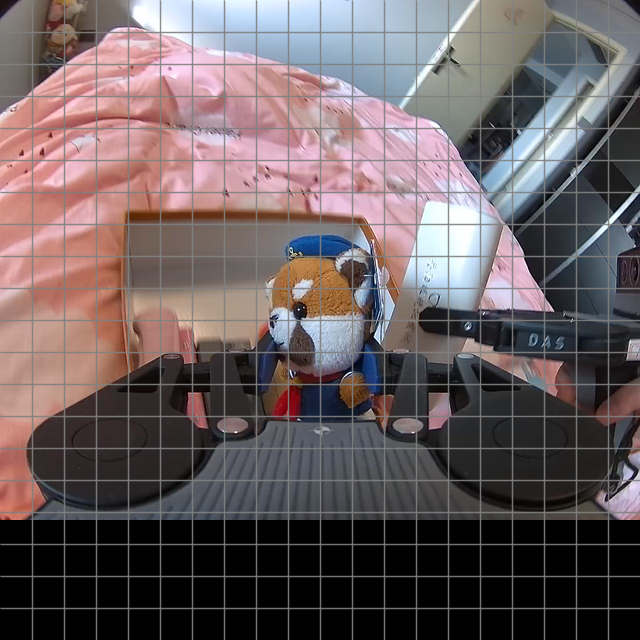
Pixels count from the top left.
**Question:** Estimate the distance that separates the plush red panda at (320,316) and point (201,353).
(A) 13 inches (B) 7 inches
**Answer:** (B)

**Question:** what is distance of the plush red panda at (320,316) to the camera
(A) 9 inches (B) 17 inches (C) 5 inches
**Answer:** (C)

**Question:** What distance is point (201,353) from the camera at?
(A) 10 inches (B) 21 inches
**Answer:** (A)

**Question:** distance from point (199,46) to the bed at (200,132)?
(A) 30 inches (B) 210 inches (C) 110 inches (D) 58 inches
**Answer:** (D)

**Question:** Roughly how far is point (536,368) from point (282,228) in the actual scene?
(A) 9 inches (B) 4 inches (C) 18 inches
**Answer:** (C)

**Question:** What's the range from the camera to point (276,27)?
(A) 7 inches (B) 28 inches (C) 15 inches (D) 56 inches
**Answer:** (D)

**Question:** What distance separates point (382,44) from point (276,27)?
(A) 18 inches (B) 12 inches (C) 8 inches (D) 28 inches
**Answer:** (D)

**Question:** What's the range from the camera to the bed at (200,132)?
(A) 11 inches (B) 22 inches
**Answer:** (B)

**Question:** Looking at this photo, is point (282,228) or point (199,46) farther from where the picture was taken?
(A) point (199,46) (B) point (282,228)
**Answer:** (A)

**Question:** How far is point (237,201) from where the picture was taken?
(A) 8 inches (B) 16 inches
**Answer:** (B)

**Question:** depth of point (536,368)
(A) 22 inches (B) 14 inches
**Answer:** (B)

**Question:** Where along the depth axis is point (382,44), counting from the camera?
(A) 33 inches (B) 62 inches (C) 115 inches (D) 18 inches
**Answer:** (B)

